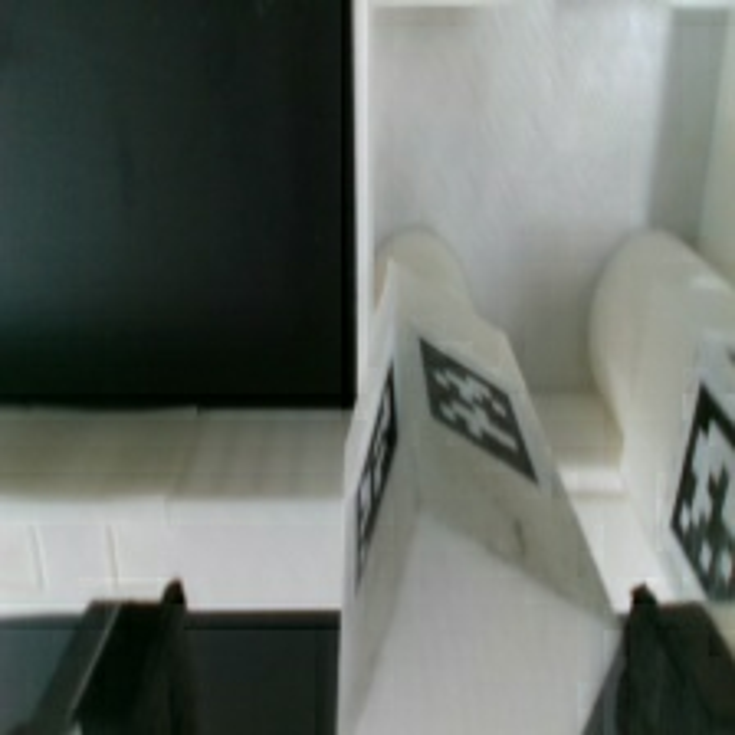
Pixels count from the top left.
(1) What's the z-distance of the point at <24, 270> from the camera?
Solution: 0.153 meters.
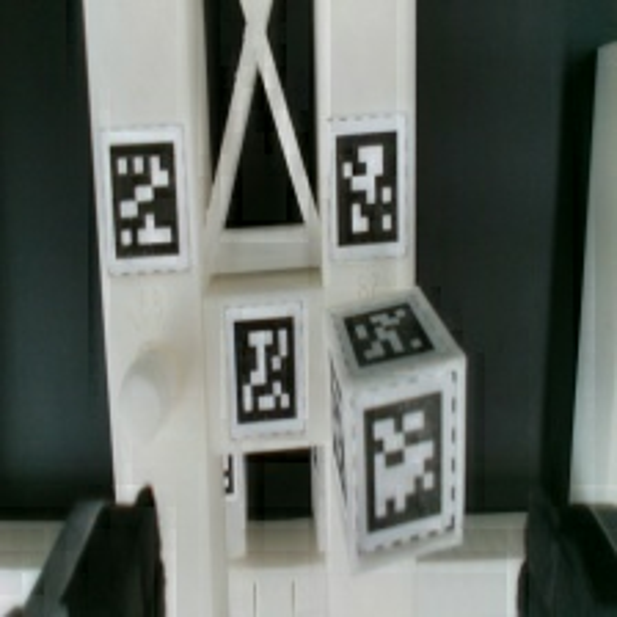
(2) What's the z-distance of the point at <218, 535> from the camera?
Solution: 0.161 meters.
